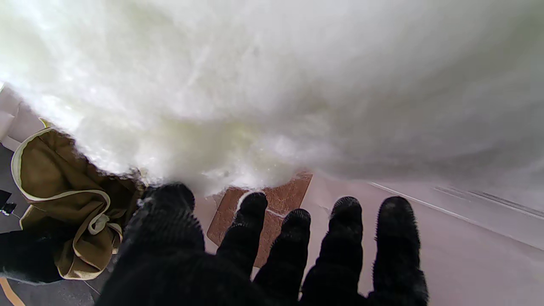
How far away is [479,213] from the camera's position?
1.275 ft

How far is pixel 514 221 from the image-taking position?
37.3 centimetres

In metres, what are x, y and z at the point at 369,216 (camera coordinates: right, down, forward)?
(0.191, 0.099, 0.429)

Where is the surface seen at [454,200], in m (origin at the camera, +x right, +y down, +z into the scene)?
(0.327, 0.067, 0.402)

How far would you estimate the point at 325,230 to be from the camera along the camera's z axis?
440 millimetres

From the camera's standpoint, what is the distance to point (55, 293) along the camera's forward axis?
21.55 inches

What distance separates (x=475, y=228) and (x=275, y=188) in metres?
0.352

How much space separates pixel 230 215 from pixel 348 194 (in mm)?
242

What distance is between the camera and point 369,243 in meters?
0.419

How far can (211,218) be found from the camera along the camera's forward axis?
0.502 meters

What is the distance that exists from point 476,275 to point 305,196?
1.003 feet

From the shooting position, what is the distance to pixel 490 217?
0.384 meters

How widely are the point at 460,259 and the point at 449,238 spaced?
0.121ft

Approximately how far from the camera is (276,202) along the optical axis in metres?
0.471
